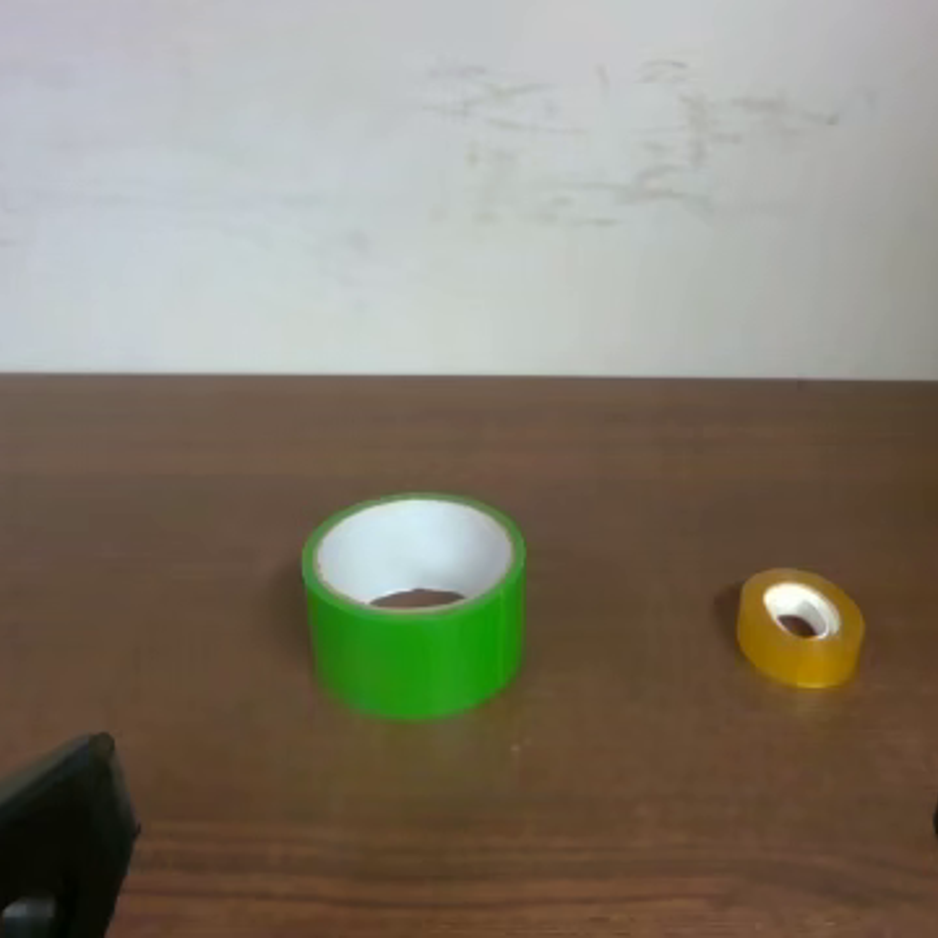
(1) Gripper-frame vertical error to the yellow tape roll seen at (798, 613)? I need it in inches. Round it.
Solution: You'd move 6 inches down.
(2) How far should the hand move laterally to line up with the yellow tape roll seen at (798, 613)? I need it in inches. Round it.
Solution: Probably 5 inches to the right.
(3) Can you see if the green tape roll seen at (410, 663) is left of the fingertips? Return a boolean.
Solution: True
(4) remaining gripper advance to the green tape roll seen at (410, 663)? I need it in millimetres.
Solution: Approximately 186 millimetres.
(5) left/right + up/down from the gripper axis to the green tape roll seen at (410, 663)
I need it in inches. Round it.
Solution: The gripper should go 2 inches to the left and 5 inches down.
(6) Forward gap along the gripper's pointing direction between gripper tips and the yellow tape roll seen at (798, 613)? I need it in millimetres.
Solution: Close to 249 millimetres.
